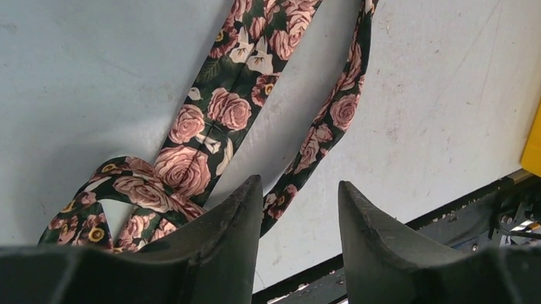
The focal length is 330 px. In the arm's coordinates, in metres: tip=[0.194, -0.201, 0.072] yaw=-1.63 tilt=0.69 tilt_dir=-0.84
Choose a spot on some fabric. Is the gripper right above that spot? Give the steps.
Fabric: pixel (166, 187)
Spot straight below the gripper: (245, 140)
Error right in the picture ≈ -0.051 m
Error up in the picture ≈ -0.002 m
Picture right, in the arm's axes = (cos(yaw), sin(yaw)) = (cos(-1.63), sin(-1.63)) = (-0.059, -0.998)
Picture up, in the arm's axes = (-sin(yaw), cos(yaw)) = (0.998, -0.059)
Move = error right * picture right + error up * picture up = -0.051 * (-0.059, -0.998) + (-0.002) * (0.998, -0.059) = (0.001, 0.051) m
New position = tip + move = (0.194, -0.201) + (0.001, 0.051) = (0.195, -0.150) m
Distance to move = sqrt(0.001^2 + 0.051^2) = 0.051 m
Lined up (within 0.02 m)? 0.051 >= 0.02, so no
